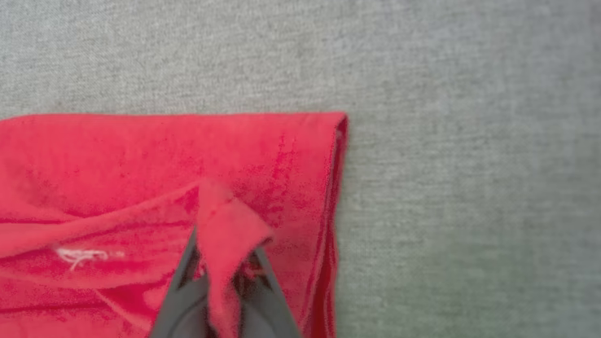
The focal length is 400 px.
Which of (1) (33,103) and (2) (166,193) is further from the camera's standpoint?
(1) (33,103)

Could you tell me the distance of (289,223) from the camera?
0.401 ft

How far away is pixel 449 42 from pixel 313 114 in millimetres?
46

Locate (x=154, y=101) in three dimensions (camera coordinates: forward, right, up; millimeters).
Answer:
(146, -55, 26)

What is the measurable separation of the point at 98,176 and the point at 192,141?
39mm

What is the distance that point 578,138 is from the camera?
0.409 feet

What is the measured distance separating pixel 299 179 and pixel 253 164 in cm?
1.5

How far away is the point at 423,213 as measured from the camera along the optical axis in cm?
12.5

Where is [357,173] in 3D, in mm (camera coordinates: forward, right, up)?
(130, 17, -2)

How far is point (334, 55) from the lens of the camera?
140mm

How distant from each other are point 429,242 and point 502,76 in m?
0.053

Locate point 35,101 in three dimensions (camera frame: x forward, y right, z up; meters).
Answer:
(0.157, -0.114, 0.031)

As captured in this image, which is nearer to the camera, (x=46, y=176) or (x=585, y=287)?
(x=585, y=287)

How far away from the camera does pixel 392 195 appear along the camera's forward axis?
12.7cm

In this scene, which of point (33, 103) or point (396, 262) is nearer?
point (396, 262)

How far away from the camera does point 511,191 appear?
0.406 feet

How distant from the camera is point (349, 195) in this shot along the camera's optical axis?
5.09 inches

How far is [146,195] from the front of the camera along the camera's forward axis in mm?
133

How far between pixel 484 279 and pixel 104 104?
0.471 feet

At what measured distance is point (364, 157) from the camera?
5.16 inches

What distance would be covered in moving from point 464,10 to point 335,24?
39mm
